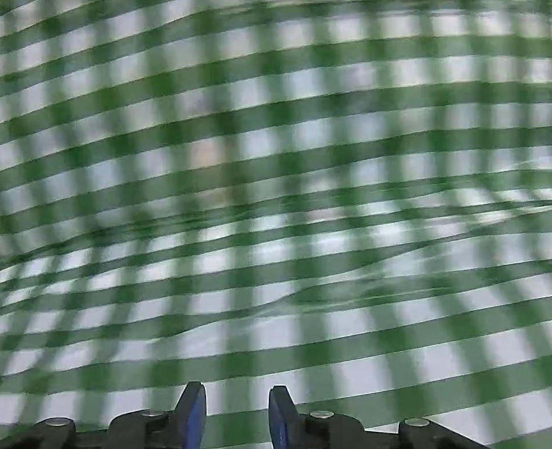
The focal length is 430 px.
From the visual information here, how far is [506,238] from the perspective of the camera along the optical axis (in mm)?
399

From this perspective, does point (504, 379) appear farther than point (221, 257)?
No

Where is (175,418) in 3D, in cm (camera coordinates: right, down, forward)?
(-2.6, 5.1, 10.3)

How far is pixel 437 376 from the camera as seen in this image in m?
0.289

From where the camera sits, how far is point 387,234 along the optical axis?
0.436 m

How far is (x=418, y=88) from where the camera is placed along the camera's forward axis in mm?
469

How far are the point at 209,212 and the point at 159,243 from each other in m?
0.070

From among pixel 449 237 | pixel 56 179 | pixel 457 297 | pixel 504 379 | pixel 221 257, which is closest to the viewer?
pixel 504 379

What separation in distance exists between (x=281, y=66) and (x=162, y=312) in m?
0.294

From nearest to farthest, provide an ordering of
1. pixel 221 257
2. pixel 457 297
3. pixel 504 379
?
1. pixel 504 379
2. pixel 457 297
3. pixel 221 257

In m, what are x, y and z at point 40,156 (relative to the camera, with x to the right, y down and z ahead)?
(-0.286, -0.093, 0.469)

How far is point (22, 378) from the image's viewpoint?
0.332 meters

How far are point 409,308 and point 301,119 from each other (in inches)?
9.57

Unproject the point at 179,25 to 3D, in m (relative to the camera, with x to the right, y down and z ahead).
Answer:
(-0.100, -0.224, 0.432)

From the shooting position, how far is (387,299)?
1.205 ft

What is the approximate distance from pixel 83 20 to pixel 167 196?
243 millimetres

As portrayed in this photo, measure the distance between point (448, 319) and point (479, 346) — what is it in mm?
38

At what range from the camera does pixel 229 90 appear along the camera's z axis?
466 mm

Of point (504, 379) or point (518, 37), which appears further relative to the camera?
point (518, 37)

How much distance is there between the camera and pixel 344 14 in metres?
0.448

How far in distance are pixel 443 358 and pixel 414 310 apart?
0.057 metres

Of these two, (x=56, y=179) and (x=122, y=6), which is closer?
(x=122, y=6)

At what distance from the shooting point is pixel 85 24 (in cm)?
43.7
